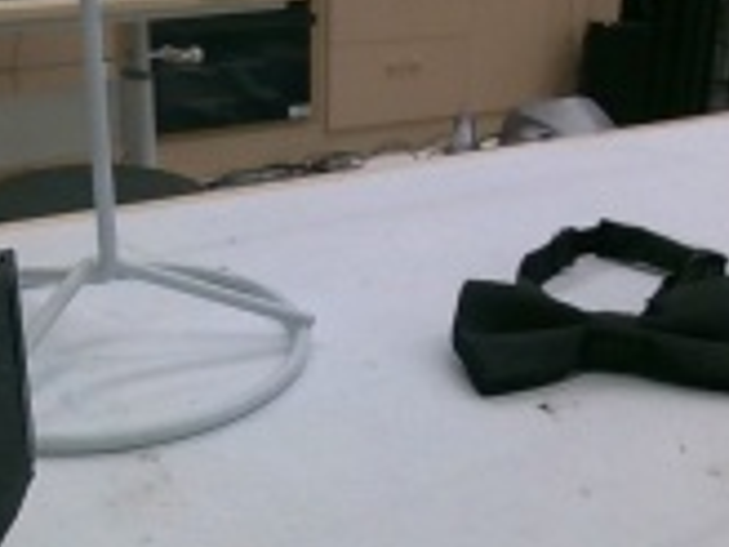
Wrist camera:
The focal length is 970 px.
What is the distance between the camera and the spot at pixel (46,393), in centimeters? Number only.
28.3
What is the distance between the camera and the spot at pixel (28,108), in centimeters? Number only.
190.9
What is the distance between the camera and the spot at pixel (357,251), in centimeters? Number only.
40.9
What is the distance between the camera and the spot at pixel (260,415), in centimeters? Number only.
27.5
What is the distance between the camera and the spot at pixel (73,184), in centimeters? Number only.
129.7
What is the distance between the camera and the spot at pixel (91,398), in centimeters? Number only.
28.1
